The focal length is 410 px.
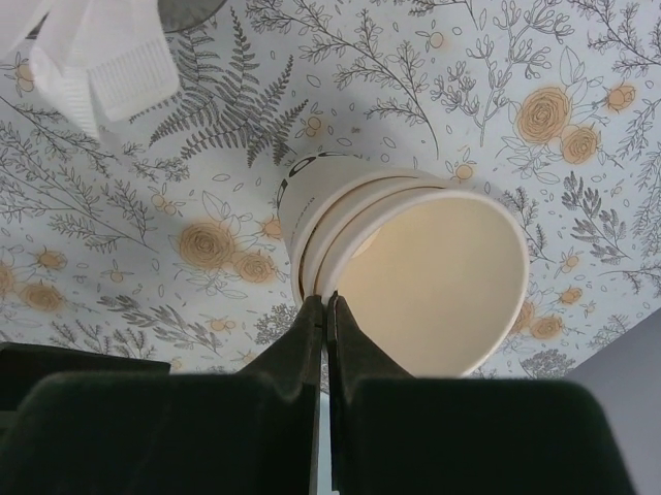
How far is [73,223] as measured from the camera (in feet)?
0.963

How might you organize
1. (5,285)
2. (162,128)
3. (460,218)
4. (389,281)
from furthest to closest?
(5,285) > (162,128) > (389,281) > (460,218)

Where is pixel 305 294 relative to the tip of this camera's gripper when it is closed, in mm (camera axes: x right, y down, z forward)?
(-9, -3, 9)

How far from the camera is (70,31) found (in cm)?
8.4

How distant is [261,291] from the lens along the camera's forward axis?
33.7cm

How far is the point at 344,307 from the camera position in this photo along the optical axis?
12.8cm

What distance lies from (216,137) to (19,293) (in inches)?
8.15

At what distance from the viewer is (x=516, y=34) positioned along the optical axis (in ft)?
0.849

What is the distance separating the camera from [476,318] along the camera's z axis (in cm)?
17.9

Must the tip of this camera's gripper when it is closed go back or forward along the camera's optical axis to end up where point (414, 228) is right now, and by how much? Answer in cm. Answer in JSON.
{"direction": "forward", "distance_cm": 4.8}

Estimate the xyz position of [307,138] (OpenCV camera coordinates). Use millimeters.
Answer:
(-16, -78, 280)

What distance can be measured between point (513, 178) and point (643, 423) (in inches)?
11.04

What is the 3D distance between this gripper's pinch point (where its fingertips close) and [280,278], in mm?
188

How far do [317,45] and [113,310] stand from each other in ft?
0.853

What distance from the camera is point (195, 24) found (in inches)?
9.47

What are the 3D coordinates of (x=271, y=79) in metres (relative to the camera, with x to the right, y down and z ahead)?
(-0.038, -0.111, 0.260)

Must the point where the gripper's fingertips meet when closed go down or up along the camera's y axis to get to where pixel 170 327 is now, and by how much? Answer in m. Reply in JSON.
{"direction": "down", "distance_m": 0.046}

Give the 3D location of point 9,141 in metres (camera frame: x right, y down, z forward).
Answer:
(-0.210, -0.072, 0.263)

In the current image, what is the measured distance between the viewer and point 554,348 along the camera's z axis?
0.401 m

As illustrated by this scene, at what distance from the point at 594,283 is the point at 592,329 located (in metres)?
0.058

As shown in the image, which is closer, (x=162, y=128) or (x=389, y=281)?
(x=389, y=281)

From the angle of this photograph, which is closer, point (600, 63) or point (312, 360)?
point (312, 360)

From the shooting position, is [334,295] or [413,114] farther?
[413,114]

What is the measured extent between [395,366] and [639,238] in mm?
367

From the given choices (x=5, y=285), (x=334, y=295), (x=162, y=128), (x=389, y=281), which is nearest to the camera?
(x=334, y=295)

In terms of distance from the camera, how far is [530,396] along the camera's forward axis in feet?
0.108

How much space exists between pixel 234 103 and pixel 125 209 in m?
0.112
